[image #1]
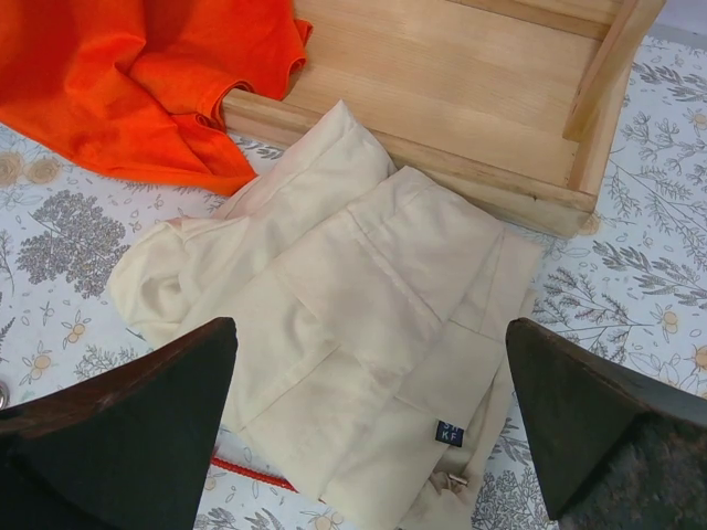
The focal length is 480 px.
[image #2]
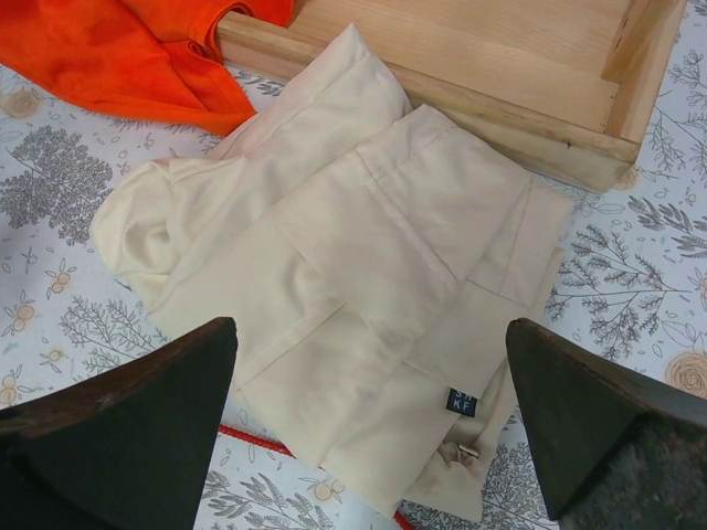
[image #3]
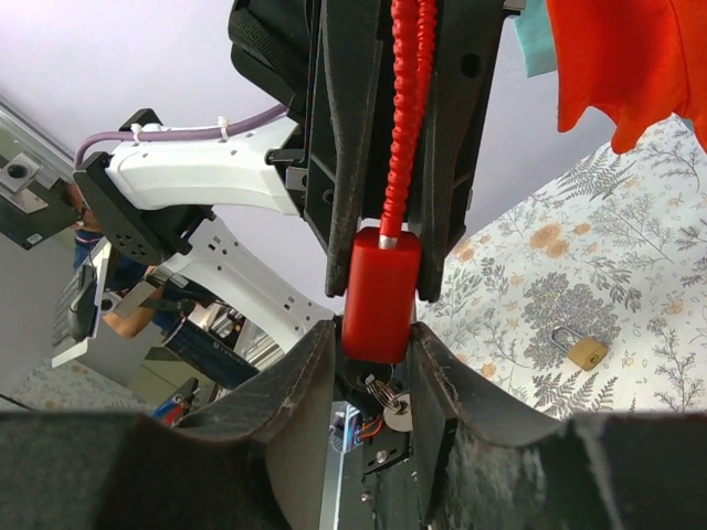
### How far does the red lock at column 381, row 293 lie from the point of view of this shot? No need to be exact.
0.12 m

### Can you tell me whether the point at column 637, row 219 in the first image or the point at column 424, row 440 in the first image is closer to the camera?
the point at column 424, row 440 in the first image

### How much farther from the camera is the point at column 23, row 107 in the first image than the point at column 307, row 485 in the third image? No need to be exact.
0.31 m

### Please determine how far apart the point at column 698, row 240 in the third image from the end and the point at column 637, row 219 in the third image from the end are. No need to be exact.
0.05 m

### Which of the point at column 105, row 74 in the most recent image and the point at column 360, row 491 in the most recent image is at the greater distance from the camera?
the point at column 105, row 74 in the most recent image

